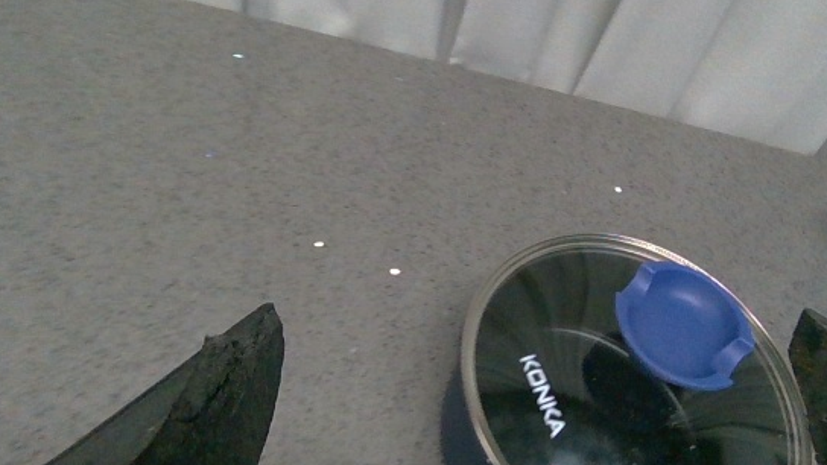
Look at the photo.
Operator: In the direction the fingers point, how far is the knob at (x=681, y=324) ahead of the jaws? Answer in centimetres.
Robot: Still 12.3cm.
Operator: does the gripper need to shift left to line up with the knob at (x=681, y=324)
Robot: no
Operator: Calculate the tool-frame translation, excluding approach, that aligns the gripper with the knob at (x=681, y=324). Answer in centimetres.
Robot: The gripper should go 7.8cm to the right and 10.1cm down.
